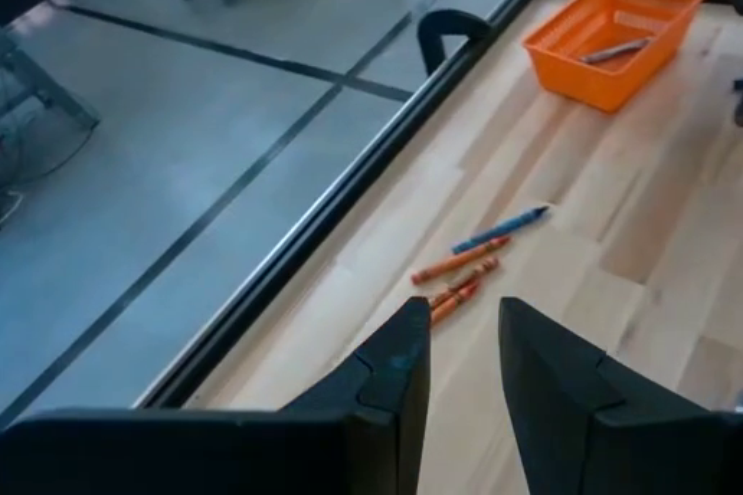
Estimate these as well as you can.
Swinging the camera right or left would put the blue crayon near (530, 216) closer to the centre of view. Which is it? Right
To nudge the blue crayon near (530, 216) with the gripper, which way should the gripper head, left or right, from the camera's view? Right
